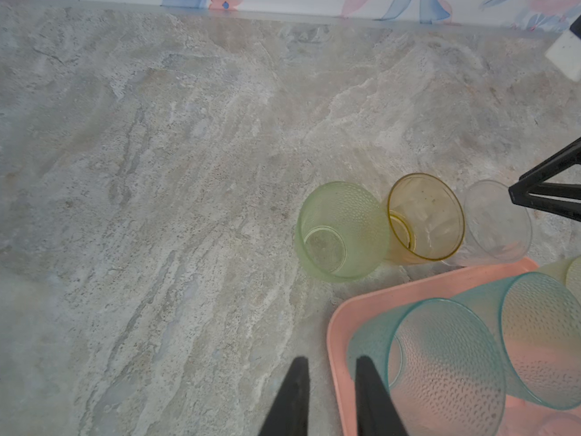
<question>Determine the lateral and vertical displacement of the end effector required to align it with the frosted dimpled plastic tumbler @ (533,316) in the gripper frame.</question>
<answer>Right 137 mm; down 71 mm</answer>
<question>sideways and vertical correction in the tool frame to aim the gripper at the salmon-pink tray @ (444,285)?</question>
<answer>Right 119 mm; down 132 mm</answer>
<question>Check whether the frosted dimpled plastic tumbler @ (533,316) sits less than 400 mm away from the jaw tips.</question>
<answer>Yes</answer>
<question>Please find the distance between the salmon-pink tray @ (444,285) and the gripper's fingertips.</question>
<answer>256 mm</answer>
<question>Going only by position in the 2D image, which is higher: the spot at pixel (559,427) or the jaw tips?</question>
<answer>The jaw tips</answer>
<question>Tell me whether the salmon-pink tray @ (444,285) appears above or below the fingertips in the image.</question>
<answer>Above</answer>
